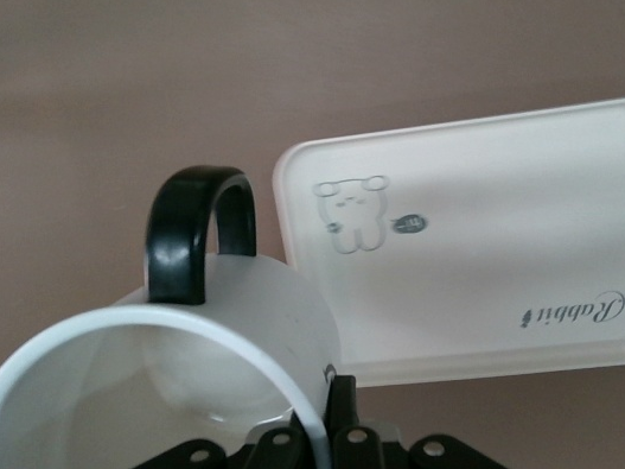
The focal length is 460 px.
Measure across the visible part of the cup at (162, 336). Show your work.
Physical size ≈ 10.1 cm
Opposite edges: (34, 337), (337, 336)
Size in the image = sqrt((337 - 34)^2 + (337 - 336)^2) = 303 px
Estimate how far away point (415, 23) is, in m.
0.34
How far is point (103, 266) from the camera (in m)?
0.41
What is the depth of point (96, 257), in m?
0.41
